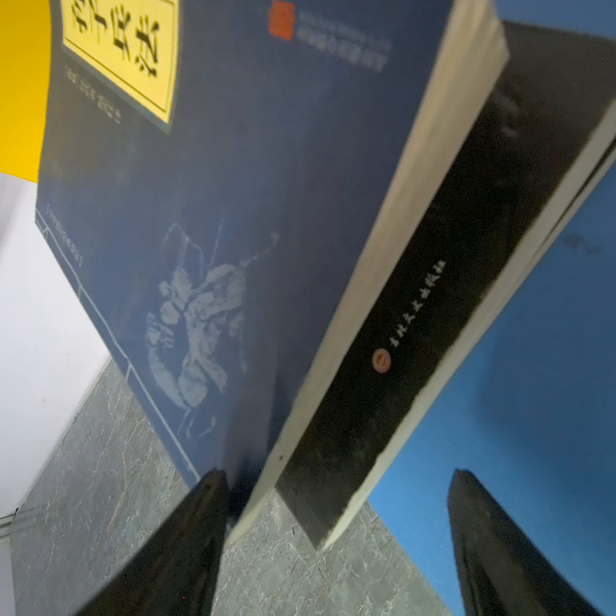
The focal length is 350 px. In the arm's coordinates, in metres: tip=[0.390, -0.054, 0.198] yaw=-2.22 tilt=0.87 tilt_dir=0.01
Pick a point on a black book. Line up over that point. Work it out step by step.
Black book: at (568, 105)
Going straight down, the gripper lands at: (355, 480)
Error right in the image ≈ 0.061 m
Error up in the image ≈ 0.083 m
Image right, in the arm's axes = (cos(yaw), sin(yaw)) = (cos(-2.22), sin(-2.22)) = (-0.605, -0.797)
Image up, in the arm's axes = (-sin(yaw), cos(yaw)) = (0.797, -0.605)
Move = error right × image right + error up × image up = 0.061 × (-0.605, -0.797) + 0.083 × (0.797, -0.605) = (0.029, -0.099) m
Goal = tip + move = (0.390, -0.054) + (0.029, -0.099) = (0.419, -0.153) m
Length of the move = √(0.029² + (-0.099)²) = 0.103 m
Already lined up (within 0.02 m)? 0.103 ≥ 0.02, so no
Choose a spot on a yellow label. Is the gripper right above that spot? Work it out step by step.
Yellow label: at (120, 21)
Going straight down, the gripper lands at: (355, 480)
Error right in the image ≈ -0.065 m
Error up in the image ≈ 0.143 m
Image right, in the arm's axes = (cos(yaw), sin(yaw)) = (cos(-2.22), sin(-2.22)) = (-0.605, -0.797)
Image up, in the arm's axes = (-sin(yaw), cos(yaw)) = (0.797, -0.605)
Move = error right × image right + error up × image up = -0.065 × (-0.605, -0.797) + 0.143 × (0.797, -0.605) = (0.153, -0.035) m
Goal = tip + move = (0.390, -0.054) + (0.153, -0.035) = (0.543, -0.089) m
Length of the move = √(0.153² + (-0.035)²) = 0.157 m
Lined up (within 0.02 m)? 0.157 ≥ 0.02, so no
